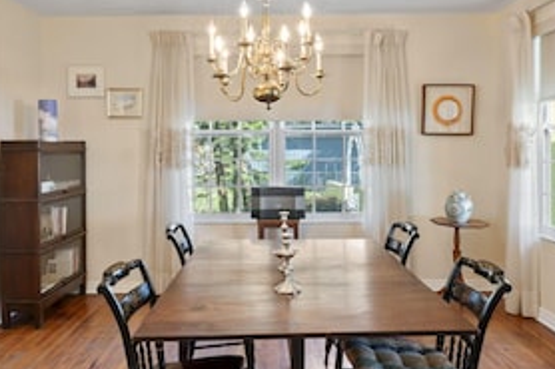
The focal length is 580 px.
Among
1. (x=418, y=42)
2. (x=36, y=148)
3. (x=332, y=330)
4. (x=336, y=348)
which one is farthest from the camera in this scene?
(x=418, y=42)

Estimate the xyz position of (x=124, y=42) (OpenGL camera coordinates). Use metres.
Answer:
(-1.40, 1.31, -5.24)

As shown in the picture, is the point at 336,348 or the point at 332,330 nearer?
the point at 332,330

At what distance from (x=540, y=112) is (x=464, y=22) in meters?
1.17

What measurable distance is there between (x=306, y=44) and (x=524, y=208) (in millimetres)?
2814

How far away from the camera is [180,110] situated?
5.14m

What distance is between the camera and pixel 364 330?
199cm

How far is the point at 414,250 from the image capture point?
5.30 metres

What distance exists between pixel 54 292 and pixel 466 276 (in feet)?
11.7

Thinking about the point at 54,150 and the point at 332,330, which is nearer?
the point at 332,330

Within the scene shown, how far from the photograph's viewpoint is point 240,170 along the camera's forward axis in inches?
216

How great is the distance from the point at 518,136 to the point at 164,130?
297 centimetres

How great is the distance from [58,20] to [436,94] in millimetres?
3538

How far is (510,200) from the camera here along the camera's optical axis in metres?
4.72

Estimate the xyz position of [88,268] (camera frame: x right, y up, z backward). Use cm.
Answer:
(-174, -76, -543)

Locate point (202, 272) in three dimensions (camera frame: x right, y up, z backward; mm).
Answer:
(-360, -417, -2832)

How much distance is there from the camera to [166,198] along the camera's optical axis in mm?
5132

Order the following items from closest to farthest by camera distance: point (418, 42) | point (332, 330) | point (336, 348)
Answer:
1. point (332, 330)
2. point (336, 348)
3. point (418, 42)

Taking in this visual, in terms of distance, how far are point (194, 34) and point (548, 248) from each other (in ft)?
11.3

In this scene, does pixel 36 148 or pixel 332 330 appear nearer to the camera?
pixel 332 330

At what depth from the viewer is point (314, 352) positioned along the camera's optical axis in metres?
3.91

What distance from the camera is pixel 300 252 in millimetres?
3320

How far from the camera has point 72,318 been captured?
4661 millimetres
